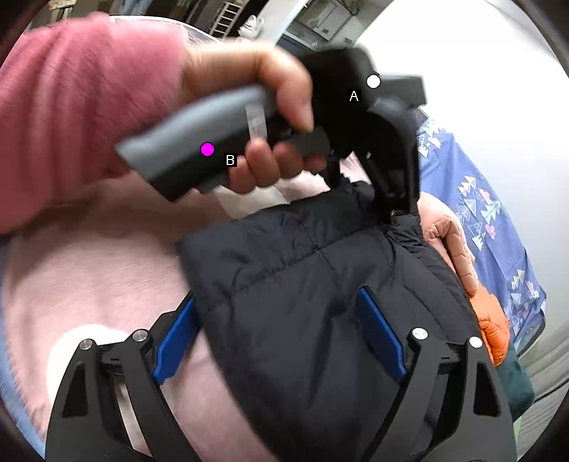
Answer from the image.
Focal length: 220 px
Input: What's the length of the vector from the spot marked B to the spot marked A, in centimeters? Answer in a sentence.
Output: In the real scene, the spot marked B and the spot marked A are separated by 8.7 cm, point to point.
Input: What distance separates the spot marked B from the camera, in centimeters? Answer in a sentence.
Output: In this image, the depth of the spot marked B is roughly 8.6 cm.
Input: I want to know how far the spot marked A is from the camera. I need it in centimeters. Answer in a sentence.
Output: The z-distance from the camera to the spot marked A is 8.3 cm.
